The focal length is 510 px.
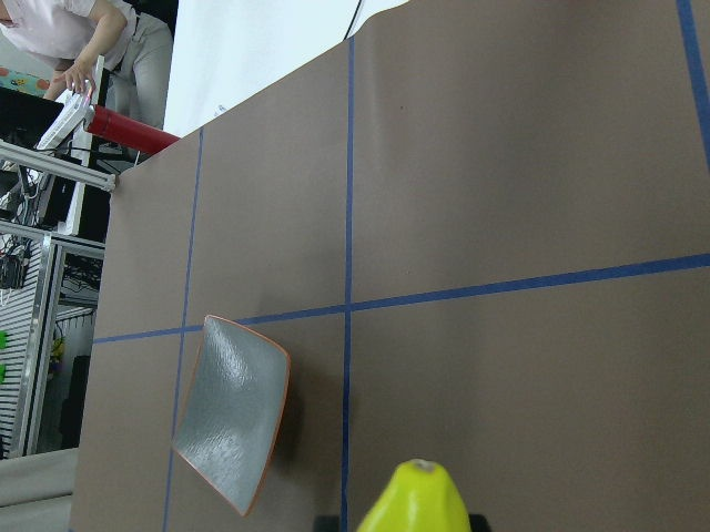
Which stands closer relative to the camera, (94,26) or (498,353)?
(498,353)

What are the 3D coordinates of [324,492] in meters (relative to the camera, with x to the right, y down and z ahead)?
(-0.037, 0.276, 0.618)

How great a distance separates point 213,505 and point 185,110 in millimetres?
955

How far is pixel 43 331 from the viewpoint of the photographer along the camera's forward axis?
5.674 ft

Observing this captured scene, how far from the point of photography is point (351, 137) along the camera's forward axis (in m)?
0.70

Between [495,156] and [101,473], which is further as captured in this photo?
[101,473]

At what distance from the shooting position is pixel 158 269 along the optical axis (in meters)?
1.02

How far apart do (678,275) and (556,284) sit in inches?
3.86

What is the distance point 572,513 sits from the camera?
42.8 centimetres

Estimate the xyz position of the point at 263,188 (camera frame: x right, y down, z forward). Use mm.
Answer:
(-148, -122, 826)

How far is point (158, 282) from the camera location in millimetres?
1013

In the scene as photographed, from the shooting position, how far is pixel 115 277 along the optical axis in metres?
1.16

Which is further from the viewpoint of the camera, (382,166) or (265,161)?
(265,161)

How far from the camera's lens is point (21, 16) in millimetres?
1912

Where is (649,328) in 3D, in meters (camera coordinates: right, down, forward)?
(0.239, 0.053, 0.416)

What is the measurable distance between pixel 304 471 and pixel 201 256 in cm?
44.3

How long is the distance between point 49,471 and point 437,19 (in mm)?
1582

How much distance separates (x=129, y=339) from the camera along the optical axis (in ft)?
3.45

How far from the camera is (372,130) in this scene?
26.74 inches

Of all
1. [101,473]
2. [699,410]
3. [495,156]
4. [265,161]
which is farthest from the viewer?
[101,473]

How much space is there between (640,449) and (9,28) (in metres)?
2.45

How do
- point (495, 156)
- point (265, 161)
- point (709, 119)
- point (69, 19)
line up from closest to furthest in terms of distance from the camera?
point (709, 119), point (495, 156), point (265, 161), point (69, 19)

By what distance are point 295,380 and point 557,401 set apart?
1.153ft
